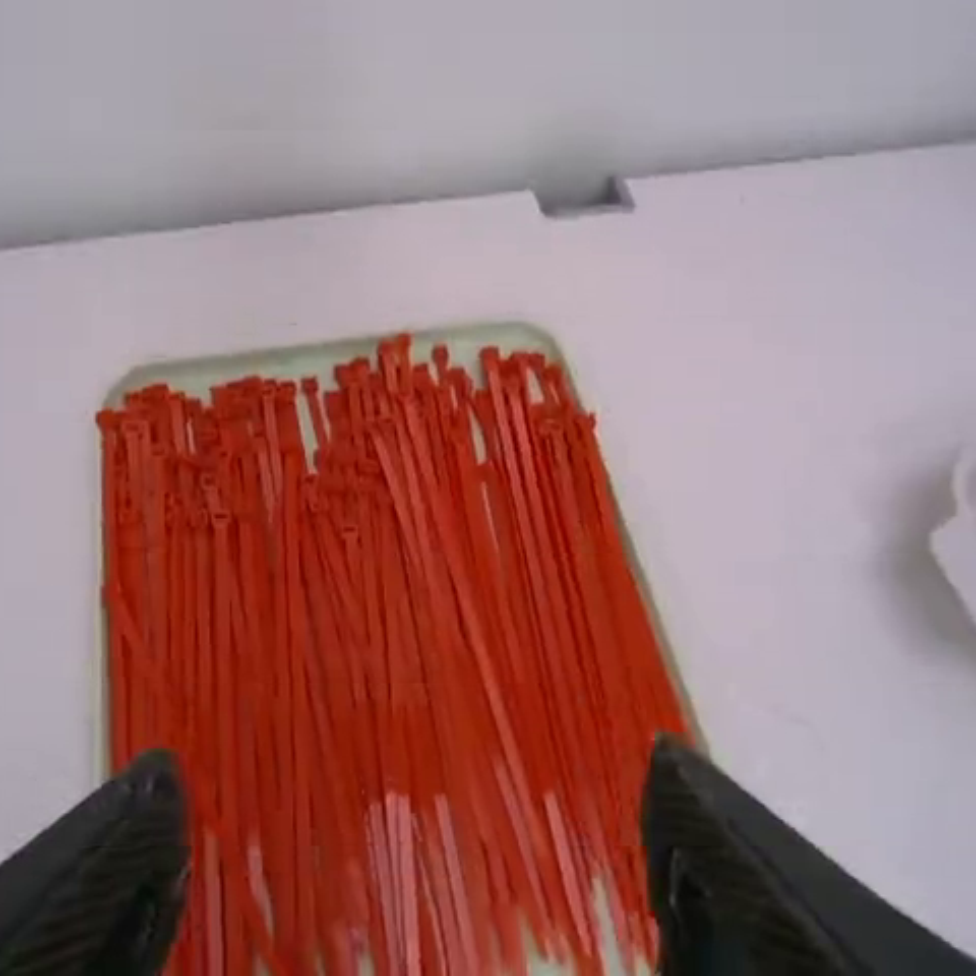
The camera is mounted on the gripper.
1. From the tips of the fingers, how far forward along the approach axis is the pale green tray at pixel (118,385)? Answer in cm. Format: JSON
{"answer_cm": 35.4}
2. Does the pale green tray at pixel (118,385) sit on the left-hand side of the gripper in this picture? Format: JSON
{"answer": true}
